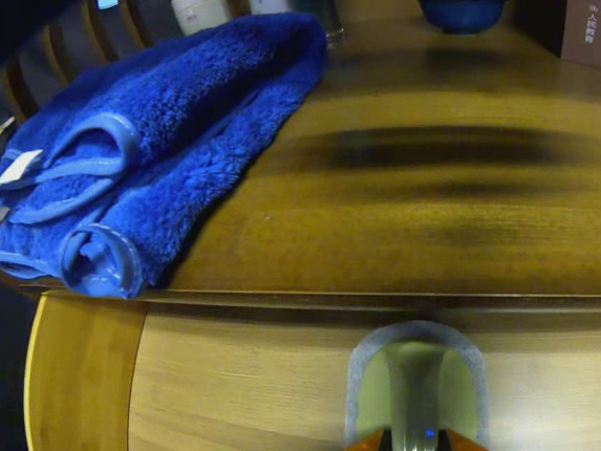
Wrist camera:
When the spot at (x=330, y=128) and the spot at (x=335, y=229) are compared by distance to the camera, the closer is the spot at (x=335, y=229).
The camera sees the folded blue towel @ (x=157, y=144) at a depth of 106 millimeters.
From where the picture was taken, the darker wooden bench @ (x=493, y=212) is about 89 millimeters away.
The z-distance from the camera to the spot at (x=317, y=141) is 143 millimeters.
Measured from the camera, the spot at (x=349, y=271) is 92 millimeters away.
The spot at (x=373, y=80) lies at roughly 173 millimeters from the camera.
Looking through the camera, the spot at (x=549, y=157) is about 97 millimeters away.
